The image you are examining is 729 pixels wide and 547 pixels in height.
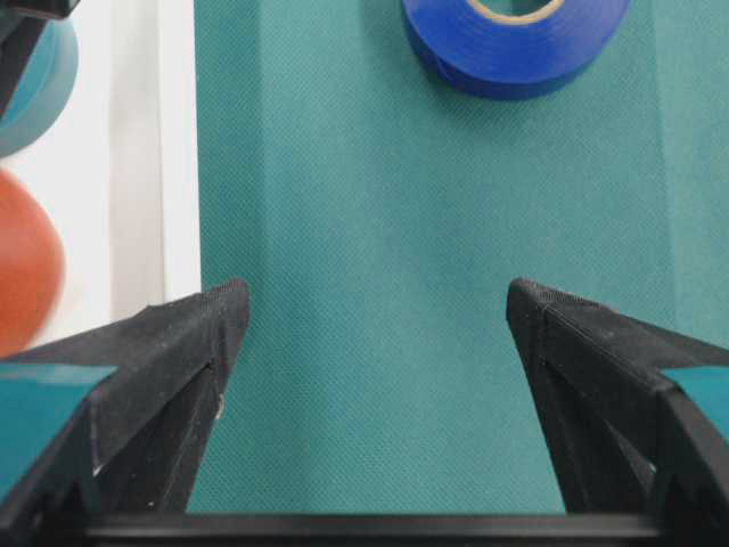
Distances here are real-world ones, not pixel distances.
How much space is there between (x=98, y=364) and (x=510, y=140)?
0.552 feet

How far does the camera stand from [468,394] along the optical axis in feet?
0.75

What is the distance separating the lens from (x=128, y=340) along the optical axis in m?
0.12

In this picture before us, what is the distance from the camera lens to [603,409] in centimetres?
10.6

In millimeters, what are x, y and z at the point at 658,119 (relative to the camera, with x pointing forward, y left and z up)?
(237, -100, 49)

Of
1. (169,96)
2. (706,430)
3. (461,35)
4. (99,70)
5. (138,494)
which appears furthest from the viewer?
(99,70)

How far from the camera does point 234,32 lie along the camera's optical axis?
24.7cm

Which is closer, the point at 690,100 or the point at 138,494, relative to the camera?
the point at 138,494

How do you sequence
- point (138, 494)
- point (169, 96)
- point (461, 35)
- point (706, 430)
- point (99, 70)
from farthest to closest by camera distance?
point (99, 70), point (461, 35), point (169, 96), point (138, 494), point (706, 430)

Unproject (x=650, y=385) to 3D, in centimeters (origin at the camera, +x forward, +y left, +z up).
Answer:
(9.3, -3.8, -1.5)

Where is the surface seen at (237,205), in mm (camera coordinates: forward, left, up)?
(240, 38, 21)

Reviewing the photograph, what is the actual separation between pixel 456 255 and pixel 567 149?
51 millimetres

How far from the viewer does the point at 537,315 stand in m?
0.14

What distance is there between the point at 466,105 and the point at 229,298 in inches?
4.85

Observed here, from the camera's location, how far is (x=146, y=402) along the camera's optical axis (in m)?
0.12

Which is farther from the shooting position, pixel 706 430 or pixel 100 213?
pixel 100 213

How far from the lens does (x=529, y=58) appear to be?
223mm

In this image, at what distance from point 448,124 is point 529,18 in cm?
4.1

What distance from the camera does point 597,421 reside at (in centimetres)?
12.9

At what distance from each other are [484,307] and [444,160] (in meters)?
0.05

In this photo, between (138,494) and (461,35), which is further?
(461,35)

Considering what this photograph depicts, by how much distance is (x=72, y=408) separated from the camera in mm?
94

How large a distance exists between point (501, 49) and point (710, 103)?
0.07 metres
